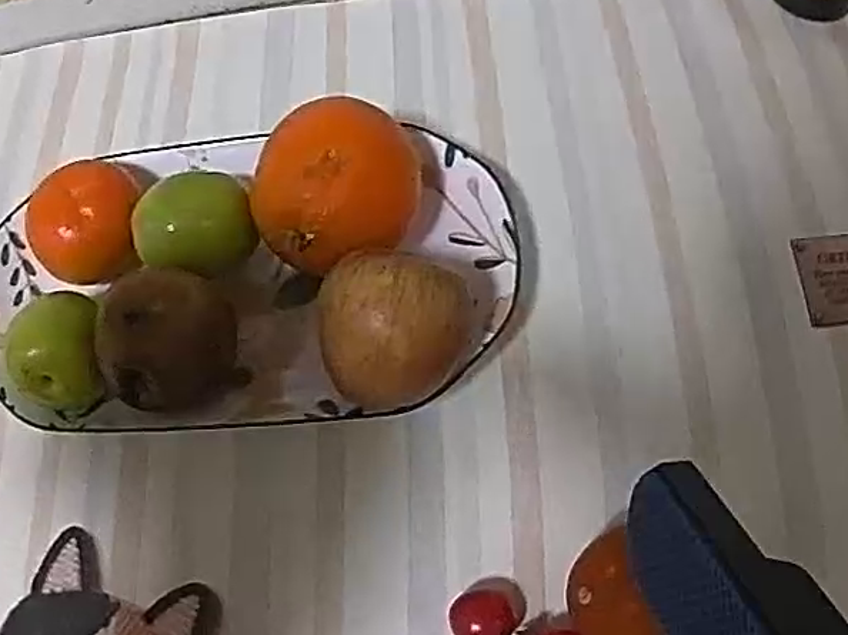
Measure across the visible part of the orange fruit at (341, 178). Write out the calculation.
Physical size ~ 7.8 cm
Opposite edges: (252, 213), (417, 150)
Size in the image = sqrt((417 - 252)**2 + (213 - 150)**2) = 177 px
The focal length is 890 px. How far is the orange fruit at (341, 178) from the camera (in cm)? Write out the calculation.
Depth = focal length * physical size / size in the image = 890 * 7.8 / 177 = 39.2 cm
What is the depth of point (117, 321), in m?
0.364
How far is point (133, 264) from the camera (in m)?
0.437
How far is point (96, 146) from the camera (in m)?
0.519
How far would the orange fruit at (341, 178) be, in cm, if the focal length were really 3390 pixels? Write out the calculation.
Depth = focal length * physical size / size in the image = 3390 * 7.8 / 177 = 149.4 cm
